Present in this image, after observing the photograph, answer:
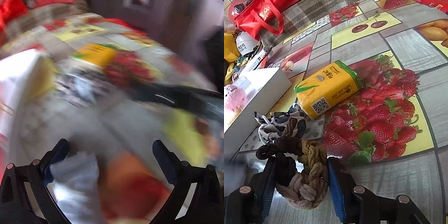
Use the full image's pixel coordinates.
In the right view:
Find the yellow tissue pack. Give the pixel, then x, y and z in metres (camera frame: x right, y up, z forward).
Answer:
[329, 89], at (-0.007, 0.024, 0.166)

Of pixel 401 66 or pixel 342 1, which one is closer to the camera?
pixel 401 66

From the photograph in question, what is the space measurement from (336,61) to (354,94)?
5.1 cm

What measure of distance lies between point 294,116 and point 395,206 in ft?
0.427

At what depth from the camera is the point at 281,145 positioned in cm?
11.4

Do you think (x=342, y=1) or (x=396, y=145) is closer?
(x=396, y=145)

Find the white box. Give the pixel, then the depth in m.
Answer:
[263, 99], 0.239 m

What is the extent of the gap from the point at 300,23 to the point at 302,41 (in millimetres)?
267

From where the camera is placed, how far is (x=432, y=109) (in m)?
0.119

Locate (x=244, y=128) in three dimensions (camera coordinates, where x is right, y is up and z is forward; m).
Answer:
(-0.149, -0.027, 0.221)

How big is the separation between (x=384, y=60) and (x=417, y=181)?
0.506 ft

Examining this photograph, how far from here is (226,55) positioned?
0.795 metres

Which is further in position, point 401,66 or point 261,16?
point 261,16

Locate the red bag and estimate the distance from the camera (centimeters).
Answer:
(268, 10), 54.5 centimeters

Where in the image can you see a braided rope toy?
(303, 172)

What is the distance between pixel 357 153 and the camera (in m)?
0.129

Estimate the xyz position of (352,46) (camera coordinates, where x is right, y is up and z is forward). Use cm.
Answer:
(3.5, 11.7, 26.3)

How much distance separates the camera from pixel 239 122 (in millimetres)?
211

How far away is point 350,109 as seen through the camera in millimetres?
168

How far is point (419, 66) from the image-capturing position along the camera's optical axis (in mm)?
157

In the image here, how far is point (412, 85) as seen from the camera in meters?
0.146
